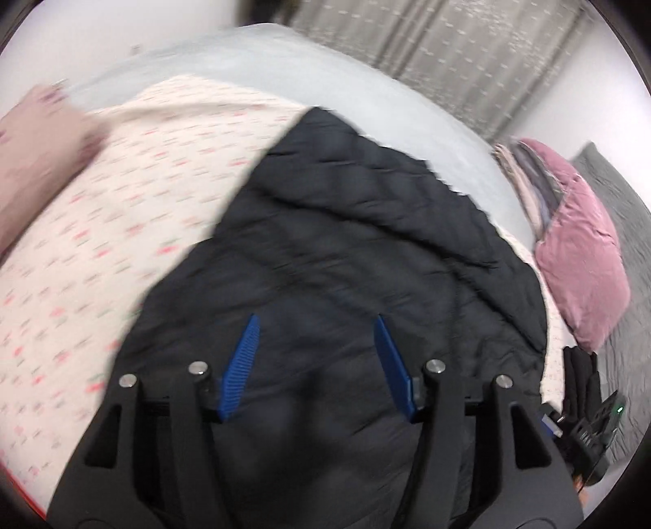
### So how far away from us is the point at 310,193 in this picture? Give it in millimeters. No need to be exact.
261 mm, roughly.

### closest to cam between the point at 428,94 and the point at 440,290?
Pretty sure it's the point at 440,290.

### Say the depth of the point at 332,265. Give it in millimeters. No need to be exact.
237 mm from the camera.

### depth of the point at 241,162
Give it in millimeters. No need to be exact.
Roughly 300 mm.

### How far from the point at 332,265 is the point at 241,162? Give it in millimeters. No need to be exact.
About 184 mm apart.

